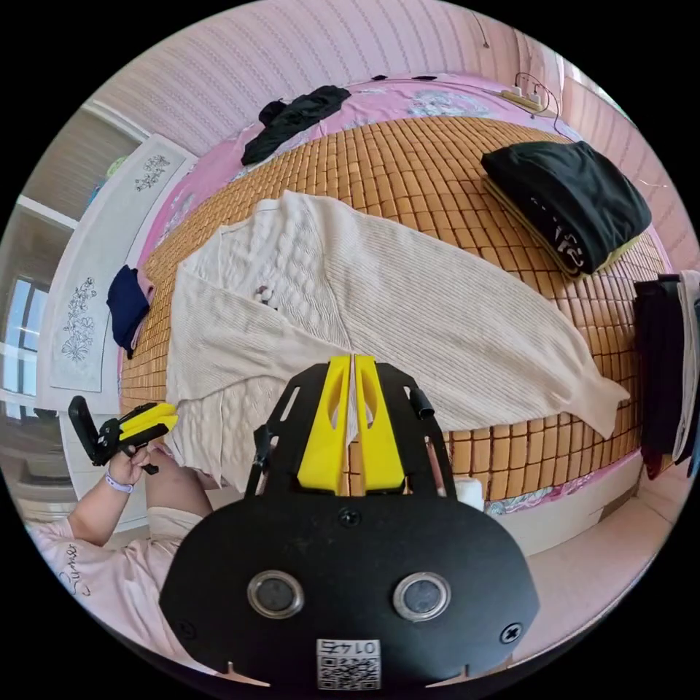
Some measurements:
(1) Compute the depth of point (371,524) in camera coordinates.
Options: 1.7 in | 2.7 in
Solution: 1.7 in
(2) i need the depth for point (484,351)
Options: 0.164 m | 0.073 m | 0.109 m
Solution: 0.164 m
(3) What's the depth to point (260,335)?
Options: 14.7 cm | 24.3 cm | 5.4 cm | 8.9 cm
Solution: 24.3 cm
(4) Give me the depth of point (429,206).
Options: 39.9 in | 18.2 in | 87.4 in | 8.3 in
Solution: 8.3 in
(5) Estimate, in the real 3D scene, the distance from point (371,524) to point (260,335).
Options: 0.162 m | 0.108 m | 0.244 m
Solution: 0.244 m
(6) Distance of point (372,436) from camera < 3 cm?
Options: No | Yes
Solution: No
